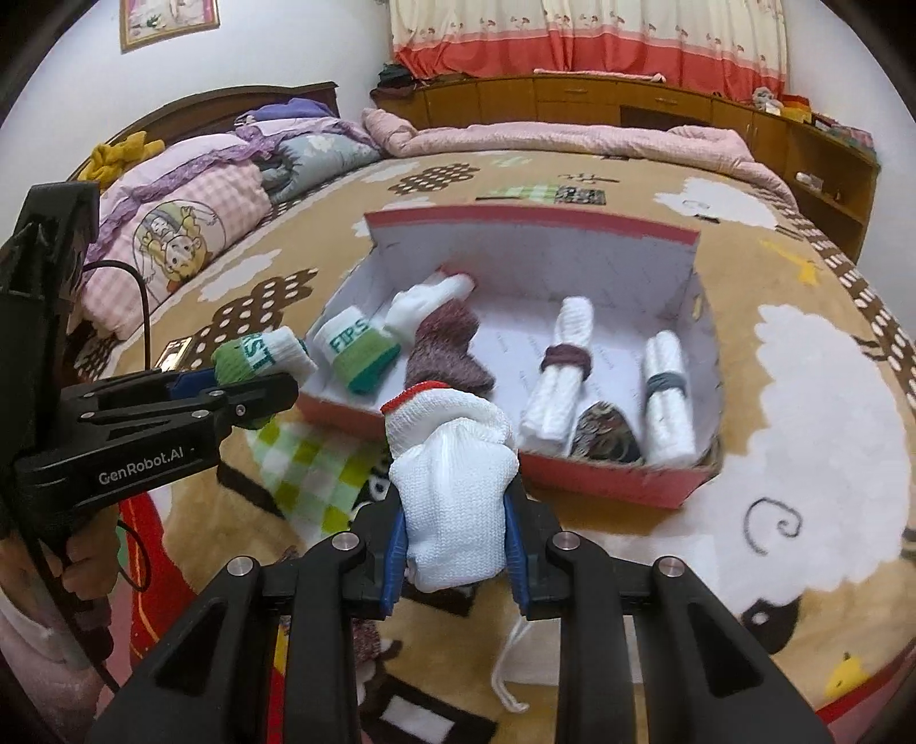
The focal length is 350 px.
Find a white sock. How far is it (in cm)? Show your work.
Location: (450, 440)
Opposite edges: (399, 492), (517, 470)
Apparent span = sqrt((517 - 399)^2 + (492 - 470)^2) = 120 px
True span: about 3.6 cm
Distance from the camera = focal length * true span / apparent span = 350 * 3.6 / 120 = 10.5 cm
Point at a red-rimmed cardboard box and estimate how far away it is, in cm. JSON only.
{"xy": [529, 257], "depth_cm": 26.6}
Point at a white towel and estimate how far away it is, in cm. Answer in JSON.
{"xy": [669, 416], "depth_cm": 17.3}
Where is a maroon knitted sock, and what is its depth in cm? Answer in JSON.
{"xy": [440, 355], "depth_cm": 21.5}
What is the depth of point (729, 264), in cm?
32.9
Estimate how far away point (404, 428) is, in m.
0.122
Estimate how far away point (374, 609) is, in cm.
6.3
